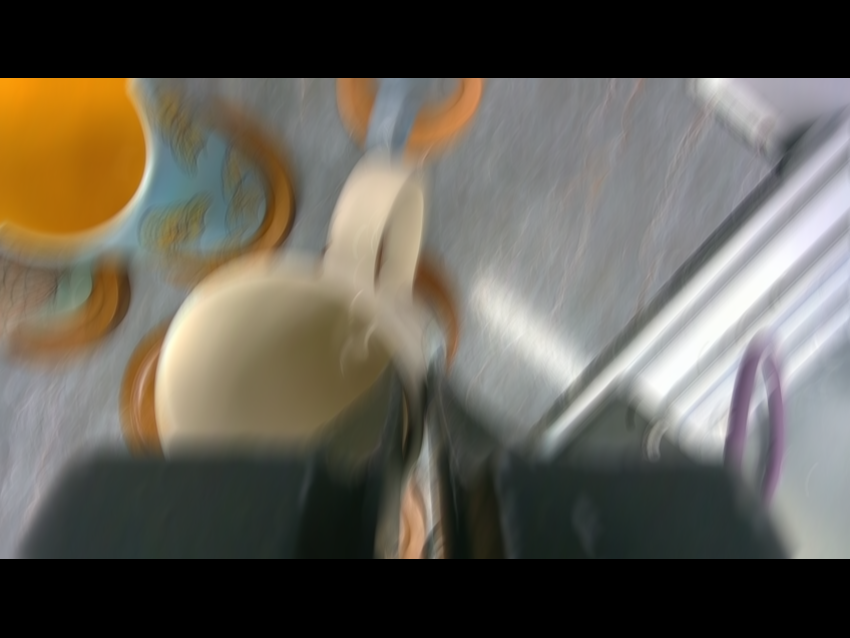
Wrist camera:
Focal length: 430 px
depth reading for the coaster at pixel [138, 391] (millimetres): 289
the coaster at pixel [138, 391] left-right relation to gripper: left
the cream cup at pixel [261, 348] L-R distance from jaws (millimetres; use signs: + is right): -64
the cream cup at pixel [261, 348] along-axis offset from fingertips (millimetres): 19
